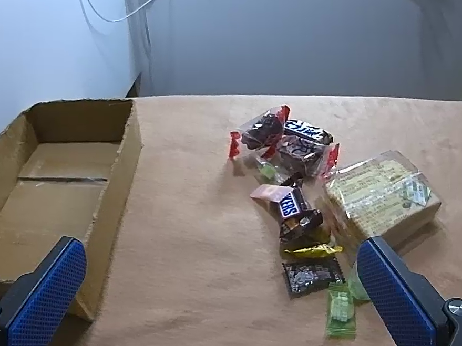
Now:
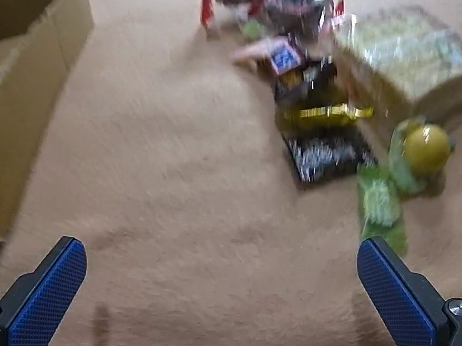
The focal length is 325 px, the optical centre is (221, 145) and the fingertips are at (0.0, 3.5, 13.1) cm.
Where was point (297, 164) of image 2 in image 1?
[291, 282]
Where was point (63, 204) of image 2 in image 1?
[138, 298]
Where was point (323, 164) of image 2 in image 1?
[307, 282]
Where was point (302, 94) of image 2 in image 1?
[298, 234]
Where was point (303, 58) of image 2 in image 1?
[300, 208]
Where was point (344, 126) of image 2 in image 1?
[323, 258]
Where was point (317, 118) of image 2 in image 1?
[305, 253]
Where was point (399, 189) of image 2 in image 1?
[355, 298]
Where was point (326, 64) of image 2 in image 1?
[315, 214]
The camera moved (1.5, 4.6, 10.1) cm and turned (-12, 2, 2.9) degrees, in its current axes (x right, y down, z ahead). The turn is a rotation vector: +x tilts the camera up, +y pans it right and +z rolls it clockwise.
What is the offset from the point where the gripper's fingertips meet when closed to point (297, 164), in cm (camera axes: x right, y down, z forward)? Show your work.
Match in image 1: (291, 282)
Lens distortion: too large to triangulate
Estimated depth ≈ 15.9 cm
Right of the camera = (x − centre x) × depth / focal length = (297 − 221) × 15.9 / 325 = 3.7 cm
Down from the camera = (y − centre y) × depth / focal length = (164 − 145) × 15.9 / 325 = 0.9 cm
Offset = (right, down, depth) − fingertips = (3.7, 0.9, 15.9) − (0.0, 3.5, 13.1) = (3.7, -2.6, 2.8) cm
Would closing now pinch that exact spot? no
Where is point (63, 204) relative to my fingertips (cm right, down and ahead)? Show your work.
Match in image 1: (138, 298)
Lens distortion: too large to triangulate
Estimated depth ≈ 16.0 cm
Right of the camera ≈ -8.6 cm
Down from the camera ≈ 3.2 cm
Offset = (right, down, depth) − fingertips = (-8.6, 3.2, 16.0) − (0.0, 3.5, 13.1) = (-8.6, -0.3, 2.9) cm
Would closing now pinch that exact spot? no
